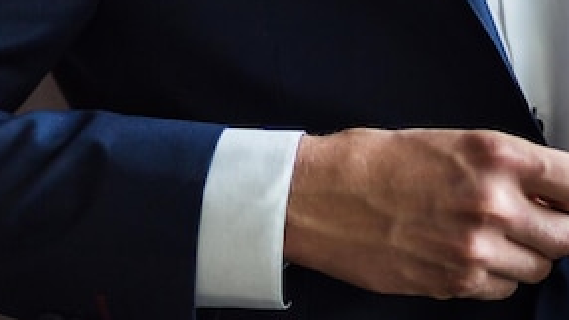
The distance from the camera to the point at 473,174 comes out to 94.3 centimeters.
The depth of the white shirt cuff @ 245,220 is 95.7 centimeters.
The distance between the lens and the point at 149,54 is 102.2 centimeters.
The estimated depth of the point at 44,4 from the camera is 98.5 centimeters.
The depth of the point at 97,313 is 96.4 centimeters.
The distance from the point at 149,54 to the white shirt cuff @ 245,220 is 11.7 centimeters.
